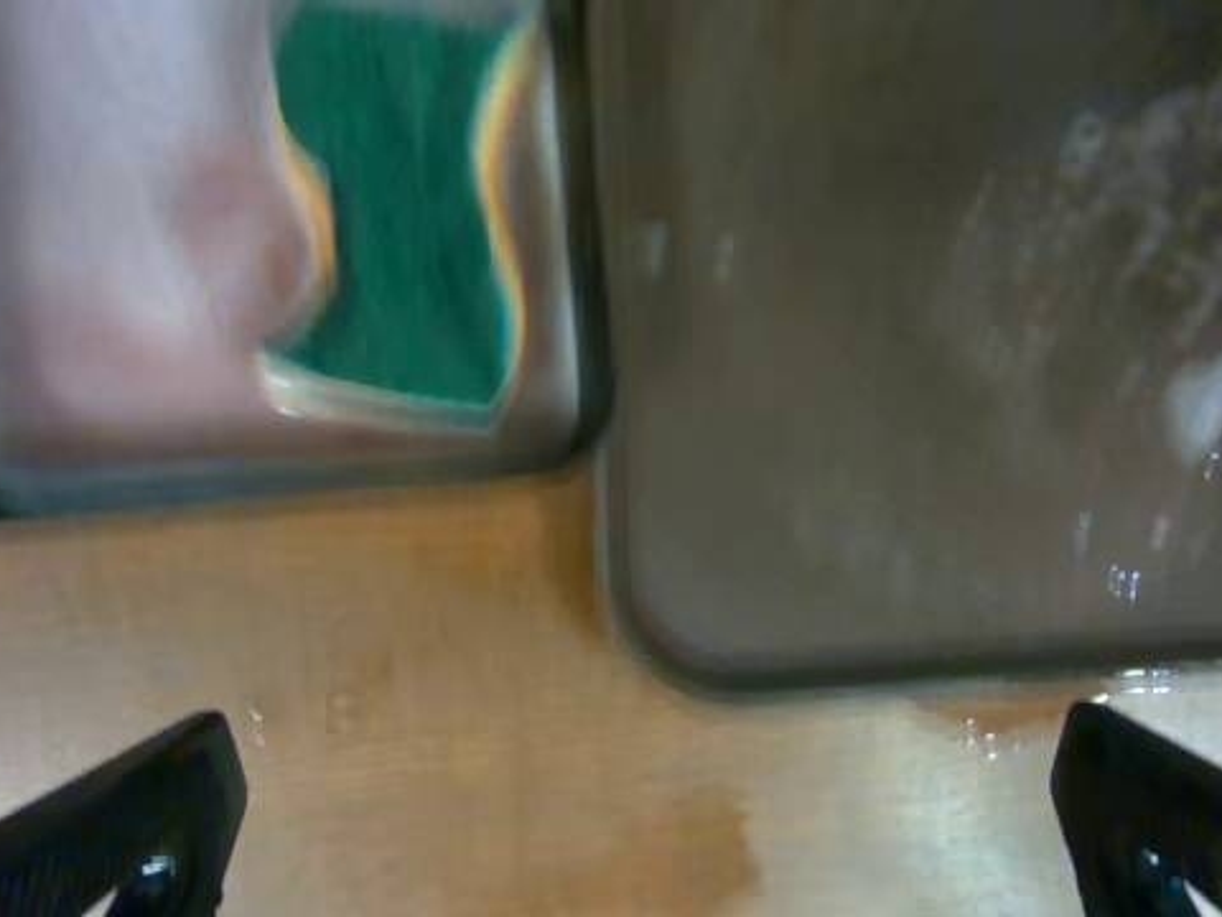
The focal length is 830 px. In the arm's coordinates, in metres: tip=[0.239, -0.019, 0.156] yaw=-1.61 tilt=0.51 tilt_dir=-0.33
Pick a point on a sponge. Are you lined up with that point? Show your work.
Sponge: pixel (406, 87)
Going straight down, the gripper lands at: (566, 584)
Offset right in the picture: about -0.047 m
Offset up in the picture: about 0.138 m
Picture right, in the arm's axes = (cos(yaw), sin(yaw)) = (cos(-1.61), sin(-1.61)) = (-0.039, -0.999)
Picture up, in the arm's axes = (-sin(yaw), cos(yaw)) = (0.999, -0.039)
Move = offset right * picture right + offset up * picture up = -0.047 * (-0.039, -0.999) + 0.138 * (0.999, -0.039) = (0.140, 0.042) m
Target = tip + move = (0.239, -0.019) + (0.140, 0.042) = (0.379, 0.023) m
Length of the move = sqrt(0.140^2 + 0.042^2) = 0.146 m
Lined up (within 0.02 m)? 0.146 >= 0.02, so no
